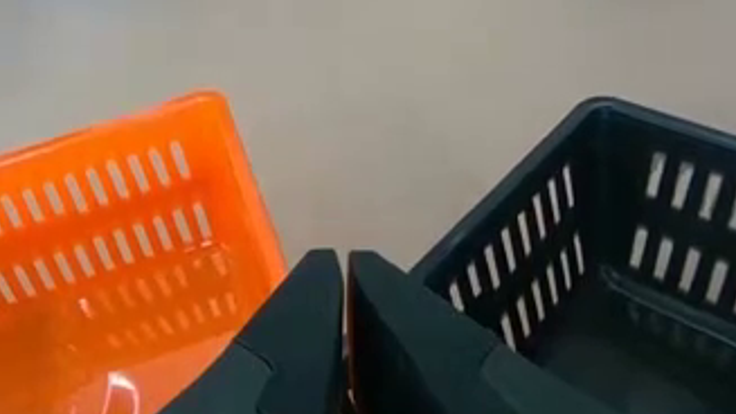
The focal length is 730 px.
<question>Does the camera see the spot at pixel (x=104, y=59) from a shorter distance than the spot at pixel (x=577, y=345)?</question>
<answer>No.</answer>
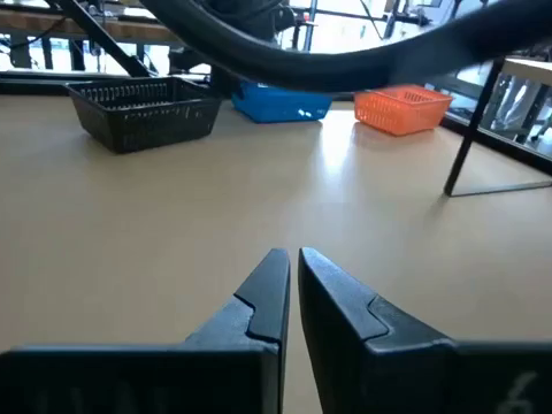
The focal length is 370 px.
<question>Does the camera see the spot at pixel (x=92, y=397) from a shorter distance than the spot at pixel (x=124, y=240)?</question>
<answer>Yes.</answer>
